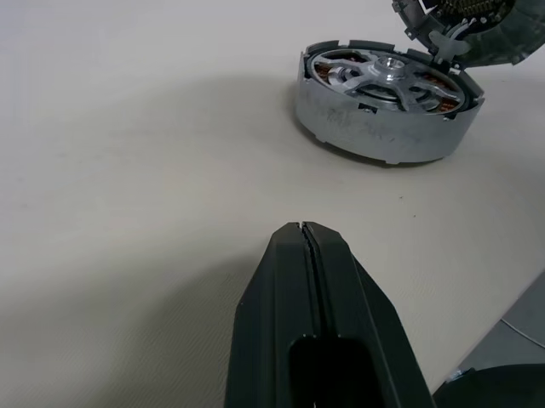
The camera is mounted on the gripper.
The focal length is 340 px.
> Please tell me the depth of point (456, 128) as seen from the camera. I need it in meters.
0.154
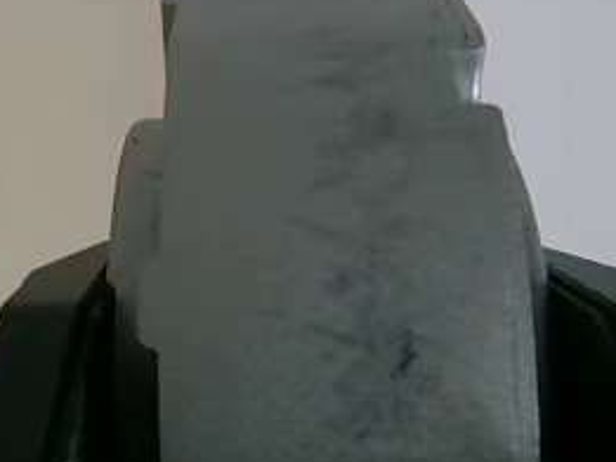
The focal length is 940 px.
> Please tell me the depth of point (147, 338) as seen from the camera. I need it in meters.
0.070
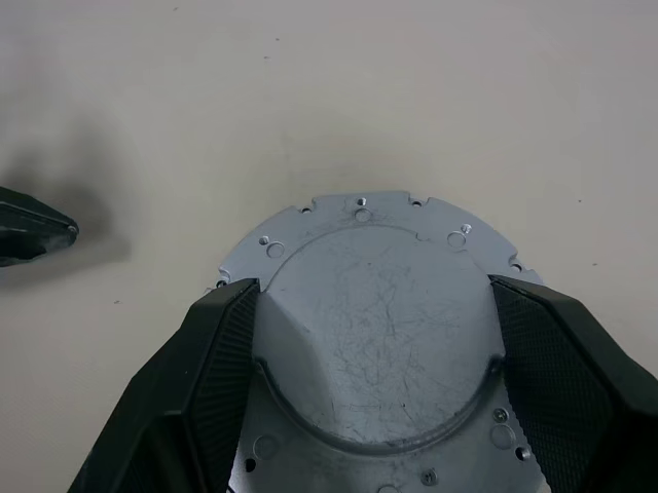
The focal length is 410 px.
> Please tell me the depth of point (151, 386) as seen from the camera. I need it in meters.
0.060
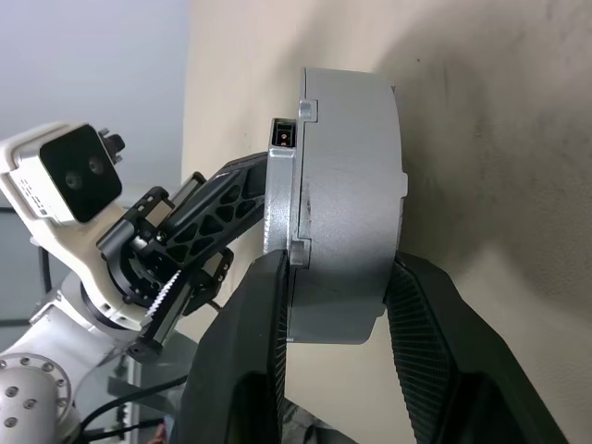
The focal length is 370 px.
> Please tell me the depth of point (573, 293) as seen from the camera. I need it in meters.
0.088
